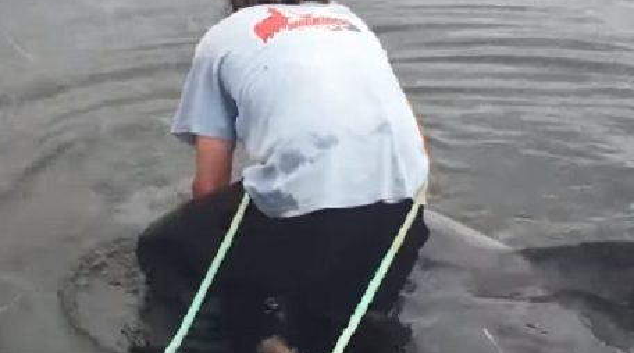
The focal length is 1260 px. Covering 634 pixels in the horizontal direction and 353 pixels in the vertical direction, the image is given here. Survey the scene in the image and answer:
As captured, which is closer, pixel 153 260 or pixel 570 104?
pixel 153 260

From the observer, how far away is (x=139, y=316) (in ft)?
15.7

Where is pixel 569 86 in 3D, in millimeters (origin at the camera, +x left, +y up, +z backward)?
(-1414, 503, -7166)

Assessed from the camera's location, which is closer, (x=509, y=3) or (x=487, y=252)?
(x=487, y=252)

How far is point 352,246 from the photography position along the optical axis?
4.15m

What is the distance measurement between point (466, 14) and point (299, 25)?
4.09m

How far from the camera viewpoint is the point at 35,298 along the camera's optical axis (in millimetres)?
4932

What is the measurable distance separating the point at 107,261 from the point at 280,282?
1164 millimetres

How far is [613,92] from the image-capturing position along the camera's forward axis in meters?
7.11

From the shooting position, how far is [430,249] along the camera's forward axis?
15.4ft

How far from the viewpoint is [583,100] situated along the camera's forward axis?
6.99m

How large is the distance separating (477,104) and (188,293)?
9.21 feet

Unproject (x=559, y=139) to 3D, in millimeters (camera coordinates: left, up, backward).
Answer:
(-1241, 188, -6534)

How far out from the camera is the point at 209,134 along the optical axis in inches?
172

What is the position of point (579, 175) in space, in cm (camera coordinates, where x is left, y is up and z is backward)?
(-126, 0, -614)

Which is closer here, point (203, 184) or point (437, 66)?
point (203, 184)

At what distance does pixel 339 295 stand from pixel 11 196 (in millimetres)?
2133

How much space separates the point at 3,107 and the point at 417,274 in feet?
9.84

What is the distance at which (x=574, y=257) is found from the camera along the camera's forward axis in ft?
14.9

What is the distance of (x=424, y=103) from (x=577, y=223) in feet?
4.97

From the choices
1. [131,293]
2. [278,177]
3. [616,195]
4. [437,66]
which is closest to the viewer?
[278,177]

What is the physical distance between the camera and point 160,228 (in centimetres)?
459

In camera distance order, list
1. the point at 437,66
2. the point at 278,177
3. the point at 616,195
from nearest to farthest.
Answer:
the point at 278,177 → the point at 616,195 → the point at 437,66
